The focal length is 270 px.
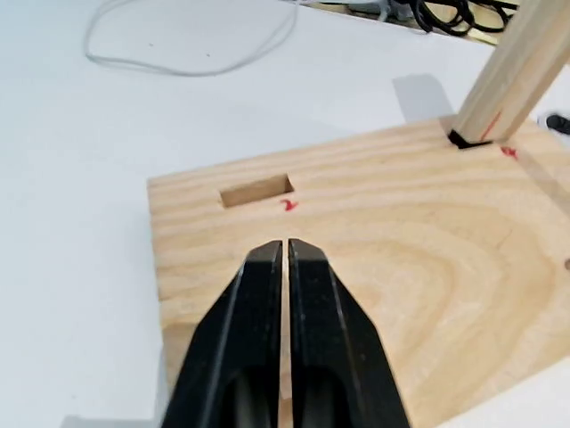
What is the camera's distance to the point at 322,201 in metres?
0.13

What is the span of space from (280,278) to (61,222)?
0.14 meters

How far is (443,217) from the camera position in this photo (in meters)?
0.13

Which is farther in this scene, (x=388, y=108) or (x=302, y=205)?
(x=388, y=108)

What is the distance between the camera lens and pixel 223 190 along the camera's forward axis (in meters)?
0.14

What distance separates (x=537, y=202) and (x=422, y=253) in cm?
7.2

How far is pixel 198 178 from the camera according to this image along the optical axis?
13.9 cm

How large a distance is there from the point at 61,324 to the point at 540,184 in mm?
246

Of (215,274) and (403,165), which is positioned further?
(403,165)

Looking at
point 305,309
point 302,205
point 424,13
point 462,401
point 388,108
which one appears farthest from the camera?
point 424,13

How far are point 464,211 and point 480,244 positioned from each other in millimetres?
18

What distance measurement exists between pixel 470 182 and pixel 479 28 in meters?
0.29

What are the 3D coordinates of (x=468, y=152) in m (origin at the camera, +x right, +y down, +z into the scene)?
(0.103, -0.043, 0.152)

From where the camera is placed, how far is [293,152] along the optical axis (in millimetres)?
151

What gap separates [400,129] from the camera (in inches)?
6.37

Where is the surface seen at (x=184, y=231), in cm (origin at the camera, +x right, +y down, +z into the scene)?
(-4.6, 0.1, 12.4)

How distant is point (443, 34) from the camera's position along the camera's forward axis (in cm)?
28.7

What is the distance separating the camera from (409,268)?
0.387ft

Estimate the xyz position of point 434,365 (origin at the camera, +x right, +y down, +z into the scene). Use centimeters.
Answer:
(5.6, 5.0, 10.1)

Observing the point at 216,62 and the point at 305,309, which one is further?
the point at 216,62

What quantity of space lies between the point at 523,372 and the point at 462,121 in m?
0.12

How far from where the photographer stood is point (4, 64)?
227mm

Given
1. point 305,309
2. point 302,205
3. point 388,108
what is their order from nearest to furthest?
point 305,309
point 302,205
point 388,108
